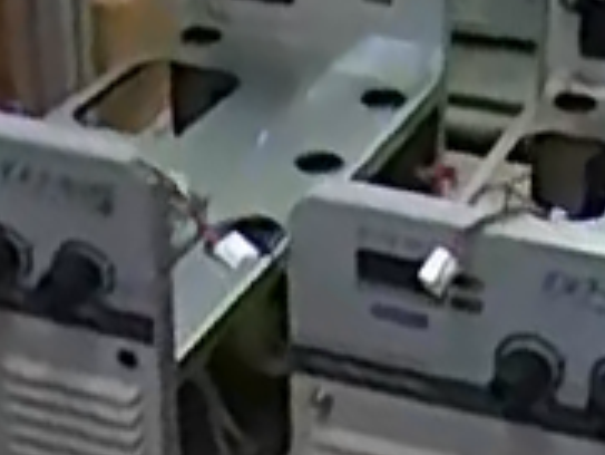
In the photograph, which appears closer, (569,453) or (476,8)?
(569,453)

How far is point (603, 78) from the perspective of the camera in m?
1.095

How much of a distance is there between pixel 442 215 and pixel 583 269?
65 mm

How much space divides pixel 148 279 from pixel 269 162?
14.73 inches

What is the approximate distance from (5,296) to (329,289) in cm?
16.1

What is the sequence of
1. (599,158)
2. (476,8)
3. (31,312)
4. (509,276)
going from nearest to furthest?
(509,276) < (31,312) < (599,158) < (476,8)

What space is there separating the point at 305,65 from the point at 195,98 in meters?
0.071

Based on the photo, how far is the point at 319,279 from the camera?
775 millimetres

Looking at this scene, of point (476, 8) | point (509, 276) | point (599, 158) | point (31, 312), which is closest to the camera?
point (509, 276)

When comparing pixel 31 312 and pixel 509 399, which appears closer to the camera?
pixel 509 399

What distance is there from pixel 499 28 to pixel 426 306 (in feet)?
2.807

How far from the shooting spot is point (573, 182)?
1.093 m

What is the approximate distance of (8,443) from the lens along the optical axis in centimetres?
88.9

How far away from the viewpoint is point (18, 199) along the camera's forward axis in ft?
2.689

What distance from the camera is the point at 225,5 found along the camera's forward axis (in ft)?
3.870

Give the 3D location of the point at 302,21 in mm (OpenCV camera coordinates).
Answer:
(0, -126, 1153)

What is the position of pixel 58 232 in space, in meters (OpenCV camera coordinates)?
(-0.104, 0.002, 0.819)

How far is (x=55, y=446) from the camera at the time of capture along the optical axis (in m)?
0.879

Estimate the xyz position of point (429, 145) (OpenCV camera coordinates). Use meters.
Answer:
(0.076, -0.049, 1.124)

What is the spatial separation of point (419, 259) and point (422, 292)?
0.70 inches

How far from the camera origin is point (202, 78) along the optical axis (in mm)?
1148

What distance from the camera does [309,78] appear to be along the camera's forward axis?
1.169m

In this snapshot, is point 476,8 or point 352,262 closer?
point 352,262
